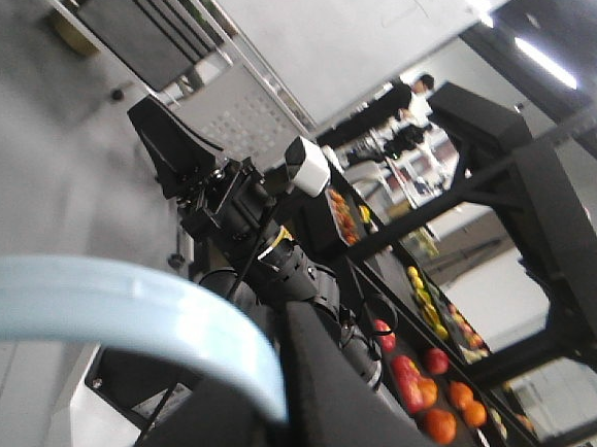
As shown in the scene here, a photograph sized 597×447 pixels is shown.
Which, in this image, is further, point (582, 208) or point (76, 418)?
point (582, 208)

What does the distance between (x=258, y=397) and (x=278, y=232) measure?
0.367 m

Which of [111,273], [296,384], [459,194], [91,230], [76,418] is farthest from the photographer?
[91,230]

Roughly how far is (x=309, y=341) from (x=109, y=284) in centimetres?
4.2

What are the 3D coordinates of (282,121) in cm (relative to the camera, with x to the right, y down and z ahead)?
(-7.0, -43.0, 212.5)

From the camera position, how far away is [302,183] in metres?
0.423

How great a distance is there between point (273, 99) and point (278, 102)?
0.024m

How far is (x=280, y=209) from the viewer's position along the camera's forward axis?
510 millimetres

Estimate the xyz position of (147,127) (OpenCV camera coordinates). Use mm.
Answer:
(-122, -78, 408)

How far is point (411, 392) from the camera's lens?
142.4 centimetres

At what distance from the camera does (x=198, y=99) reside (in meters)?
2.003

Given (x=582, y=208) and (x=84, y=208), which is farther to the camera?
(x=84, y=208)

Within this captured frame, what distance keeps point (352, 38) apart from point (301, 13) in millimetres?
226

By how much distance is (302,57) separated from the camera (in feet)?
6.429

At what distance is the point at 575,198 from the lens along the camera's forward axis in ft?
4.109

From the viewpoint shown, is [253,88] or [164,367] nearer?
[164,367]

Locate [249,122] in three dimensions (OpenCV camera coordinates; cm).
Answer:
(-20.6, -42.2, 210.2)

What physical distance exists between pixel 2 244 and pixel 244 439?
1659 mm

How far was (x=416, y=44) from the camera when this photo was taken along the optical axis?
202.0 centimetres

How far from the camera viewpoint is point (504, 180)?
1.439 m

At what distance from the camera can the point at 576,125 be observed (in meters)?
1.409

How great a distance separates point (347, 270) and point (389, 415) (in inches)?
62.12

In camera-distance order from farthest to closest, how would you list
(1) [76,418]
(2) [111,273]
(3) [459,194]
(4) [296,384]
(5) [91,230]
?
1. (5) [91,230]
2. (3) [459,194]
3. (1) [76,418]
4. (4) [296,384]
5. (2) [111,273]
